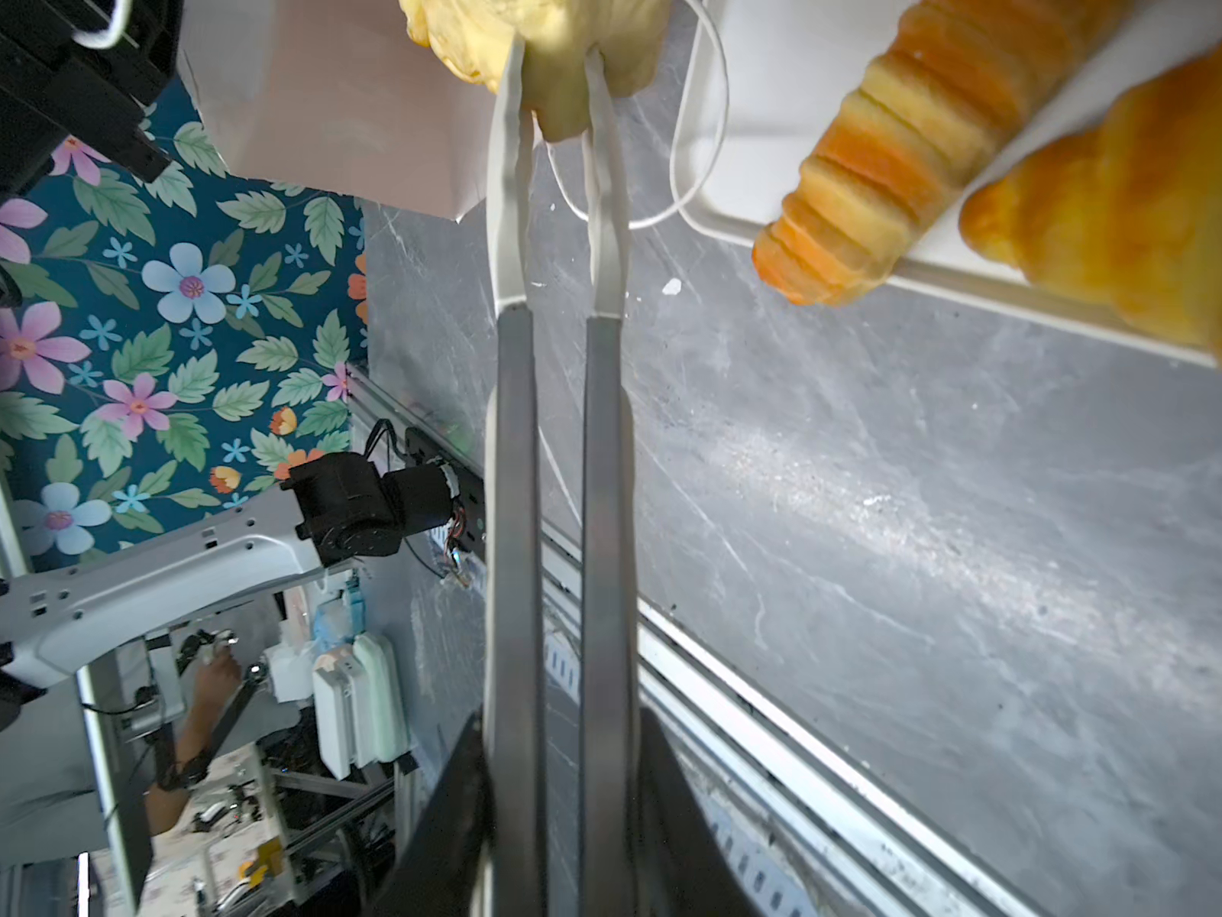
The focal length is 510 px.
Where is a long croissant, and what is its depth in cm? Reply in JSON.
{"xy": [974, 65], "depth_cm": 15.8}
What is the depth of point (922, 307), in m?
0.206
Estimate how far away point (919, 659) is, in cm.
22.8
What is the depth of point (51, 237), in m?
0.527
